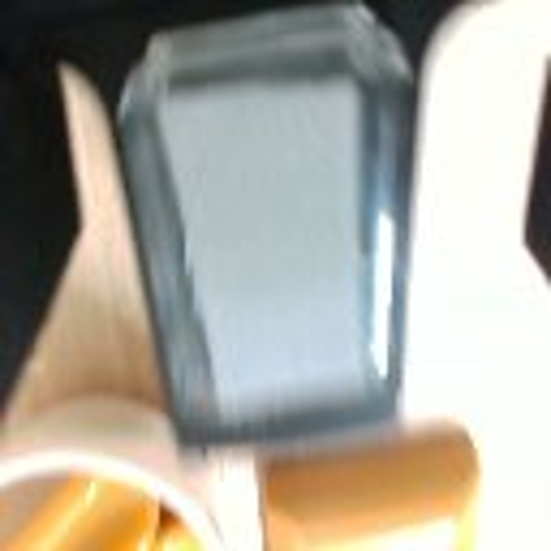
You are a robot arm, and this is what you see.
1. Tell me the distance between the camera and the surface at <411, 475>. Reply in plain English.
Roughly 213 millimeters from the viewpoint.
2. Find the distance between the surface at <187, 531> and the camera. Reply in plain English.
That's 205 millimeters.
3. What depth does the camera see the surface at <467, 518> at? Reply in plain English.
Maybe 210 millimeters.
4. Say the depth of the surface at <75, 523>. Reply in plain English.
It's 194 millimeters away.
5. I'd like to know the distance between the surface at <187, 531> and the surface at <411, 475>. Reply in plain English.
Approximately 89 millimeters.
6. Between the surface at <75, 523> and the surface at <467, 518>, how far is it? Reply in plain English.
Straight line: 148 millimeters.
